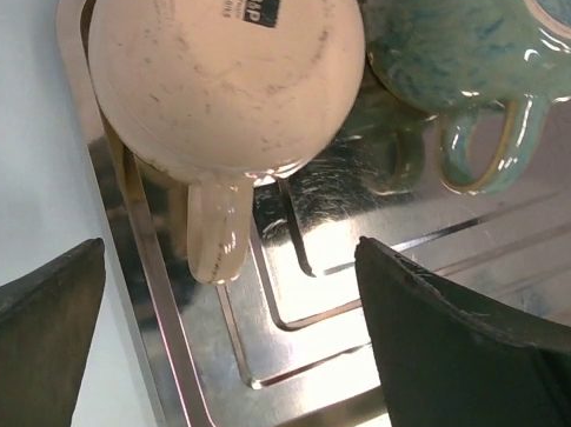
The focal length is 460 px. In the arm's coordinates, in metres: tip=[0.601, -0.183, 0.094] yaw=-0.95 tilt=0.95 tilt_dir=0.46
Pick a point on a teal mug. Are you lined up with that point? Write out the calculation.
Teal mug: pixel (486, 8)
Where the gripper would land if it went straight down: (222, 247)
Gap right in the image ~ 0.095 m
Gap up in the image ~ 0.087 m
Image right, in the arm's axes = (cos(yaw), sin(yaw)) = (cos(-0.95), sin(-0.95)) = (0.582, -0.813)
Image up, in the arm's axes = (-sin(yaw), cos(yaw)) = (0.813, 0.582)
Move = gap right * image right + gap up * image up = 0.095 * (0.582, -0.813) + 0.087 * (0.813, 0.582) = (0.126, -0.027) m
Goal = tip + move = (0.601, -0.183) + (0.126, -0.027) = (0.727, -0.210) m
Distance to move = sqrt(0.126**2 + (-0.027)**2) = 0.129 m
Lined up (within 0.02 m)? 0.129 >= 0.02, so no
